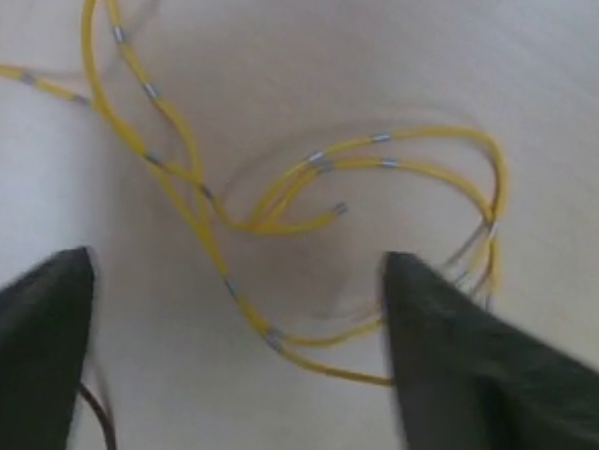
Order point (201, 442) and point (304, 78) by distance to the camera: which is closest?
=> Point (304, 78).
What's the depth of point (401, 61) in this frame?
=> 0.16 meters.
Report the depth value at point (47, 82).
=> 0.16 meters.
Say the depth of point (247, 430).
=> 0.18 meters.
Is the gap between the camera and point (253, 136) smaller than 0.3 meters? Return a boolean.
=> True
